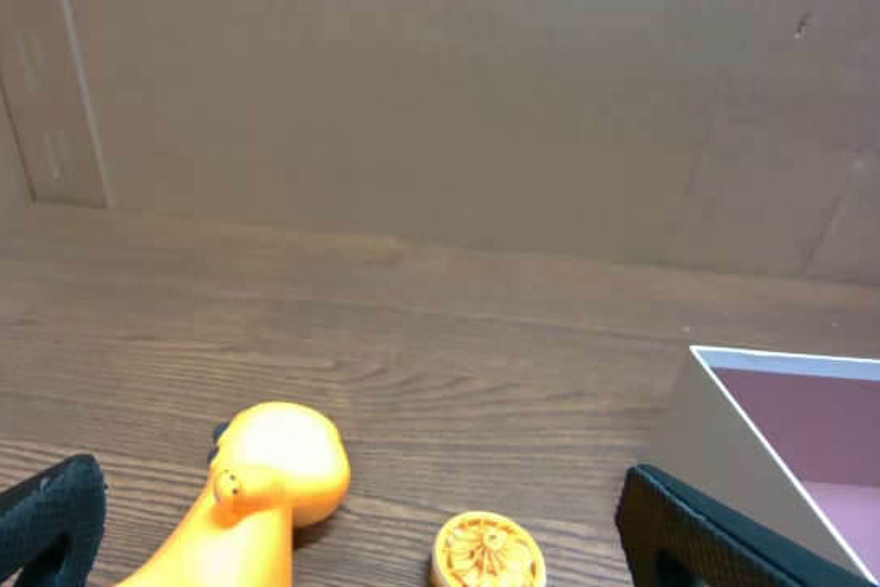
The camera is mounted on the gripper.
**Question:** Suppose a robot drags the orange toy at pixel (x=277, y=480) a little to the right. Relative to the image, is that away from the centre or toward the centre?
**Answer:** Toward the centre

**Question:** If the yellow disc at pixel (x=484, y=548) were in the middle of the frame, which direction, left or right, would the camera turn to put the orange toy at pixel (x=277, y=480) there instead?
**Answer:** Left

